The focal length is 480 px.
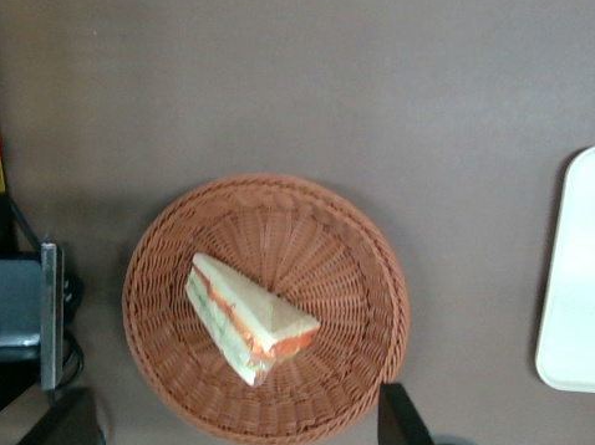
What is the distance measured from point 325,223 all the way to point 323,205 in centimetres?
4.7

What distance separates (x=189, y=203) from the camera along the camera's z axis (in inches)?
18.54

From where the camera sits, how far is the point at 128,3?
1.643ft

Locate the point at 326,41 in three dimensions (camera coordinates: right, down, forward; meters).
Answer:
(0.030, -0.183, 0.490)

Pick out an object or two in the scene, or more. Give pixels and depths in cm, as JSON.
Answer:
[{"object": "sandwich", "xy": [250, 320], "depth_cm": 43.1}, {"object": "round reddish-brown basket", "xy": [334, 251], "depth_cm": 51.1}]

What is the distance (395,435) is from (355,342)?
41.6 cm

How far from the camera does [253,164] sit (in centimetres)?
51.8

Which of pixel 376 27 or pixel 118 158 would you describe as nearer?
pixel 376 27

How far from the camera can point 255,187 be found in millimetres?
463

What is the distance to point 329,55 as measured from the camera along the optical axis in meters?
0.492

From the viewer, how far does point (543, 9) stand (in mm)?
467

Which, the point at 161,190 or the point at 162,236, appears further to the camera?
the point at 161,190

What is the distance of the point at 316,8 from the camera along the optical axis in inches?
19.12

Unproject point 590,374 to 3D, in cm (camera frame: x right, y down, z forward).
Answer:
(32.3, 16.8, 52.3)

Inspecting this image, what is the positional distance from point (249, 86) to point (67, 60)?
0.648ft

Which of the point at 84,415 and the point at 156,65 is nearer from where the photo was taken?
the point at 84,415

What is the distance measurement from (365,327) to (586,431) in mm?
283

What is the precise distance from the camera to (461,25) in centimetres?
47.7
